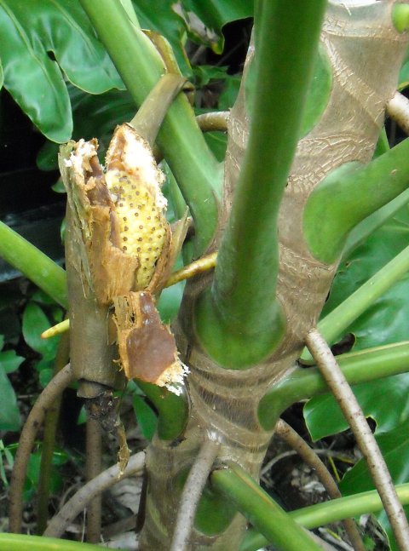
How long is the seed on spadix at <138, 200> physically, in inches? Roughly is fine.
6

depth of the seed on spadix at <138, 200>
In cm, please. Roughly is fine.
83

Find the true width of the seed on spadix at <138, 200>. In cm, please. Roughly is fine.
4

